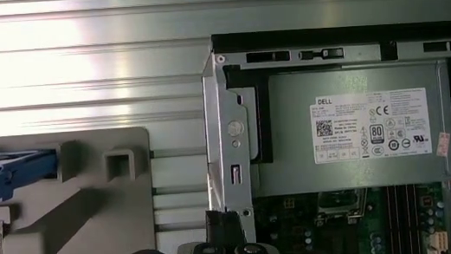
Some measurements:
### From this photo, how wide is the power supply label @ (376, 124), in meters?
0.042 m

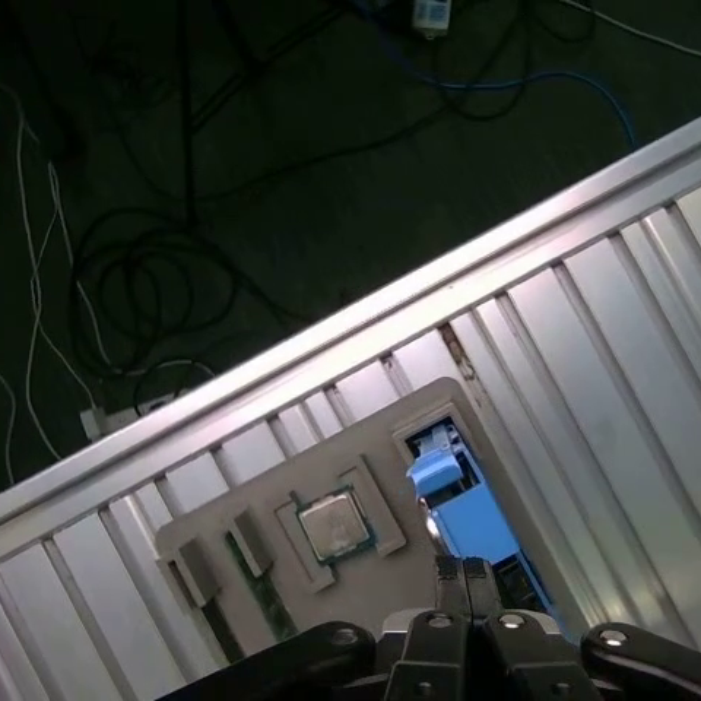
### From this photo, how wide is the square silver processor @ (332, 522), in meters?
0.034 m

